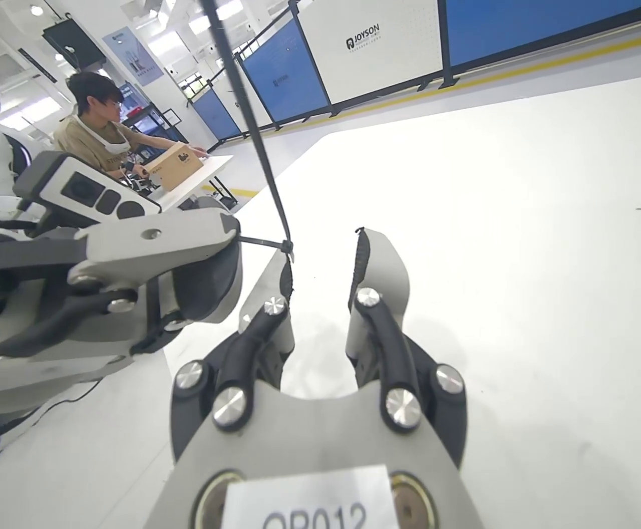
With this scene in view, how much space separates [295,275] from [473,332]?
199 mm

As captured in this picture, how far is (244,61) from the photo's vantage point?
319.1cm

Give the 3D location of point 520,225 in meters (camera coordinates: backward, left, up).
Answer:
(-0.207, -0.179, 0.024)

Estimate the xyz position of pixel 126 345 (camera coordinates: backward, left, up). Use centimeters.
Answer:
(-10.0, 9.0, -4.2)

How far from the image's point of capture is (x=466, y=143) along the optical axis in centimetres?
32.1

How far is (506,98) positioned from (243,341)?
2047mm

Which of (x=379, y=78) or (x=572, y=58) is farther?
(x=379, y=78)

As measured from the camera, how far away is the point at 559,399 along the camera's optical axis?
0.128 metres

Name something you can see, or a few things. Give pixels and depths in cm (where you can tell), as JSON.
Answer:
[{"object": "white label", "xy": [313, 500], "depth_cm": 4.3}, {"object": "zip tie", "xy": [260, 150]}]

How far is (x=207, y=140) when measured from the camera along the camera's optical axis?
14.362ft

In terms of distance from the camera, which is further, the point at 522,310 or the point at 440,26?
the point at 440,26

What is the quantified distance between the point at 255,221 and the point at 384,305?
0.408m

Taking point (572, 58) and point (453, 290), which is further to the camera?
point (572, 58)

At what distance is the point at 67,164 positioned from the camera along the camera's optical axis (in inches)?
5.01

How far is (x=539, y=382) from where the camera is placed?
0.136 metres

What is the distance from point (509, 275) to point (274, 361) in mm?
198

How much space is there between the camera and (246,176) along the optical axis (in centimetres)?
280.1

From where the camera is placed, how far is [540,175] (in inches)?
9.14
